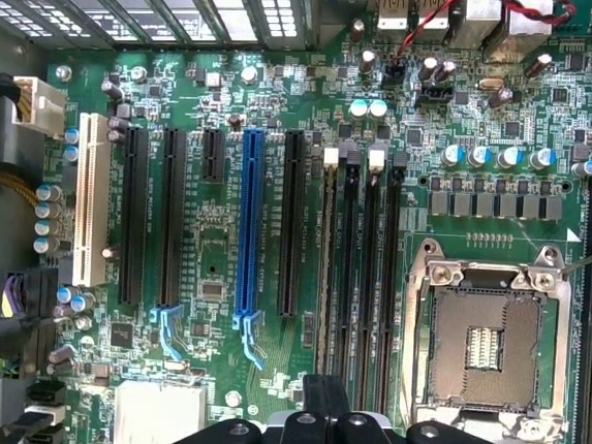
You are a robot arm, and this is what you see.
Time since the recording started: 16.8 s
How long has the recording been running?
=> The recording has been running for 16.8 seconds.
How far apart are the CPU socket at [484, 338] and the spot at pixel [90, 424] in real space, point to point? Round it.
=> That's roughly 21 centimeters.
Tell me the distance from the viewpoint to the spot at pixel [394, 367]. Round it.
=> 20 centimeters, roughly.
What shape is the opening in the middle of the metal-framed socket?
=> Rectangular
From the camera, how far is the CPU socket at [484, 338]? Round it.
=> 20 centimeters or so.
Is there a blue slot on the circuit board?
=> Yes, there is.
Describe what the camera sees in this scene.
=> The camera looks down on a green circuit board inside a metal computer case. Long slots in black, blue and off-white run along the board, with a metal-framed socket to the right. Dark gripper parts show at the bottom edge.
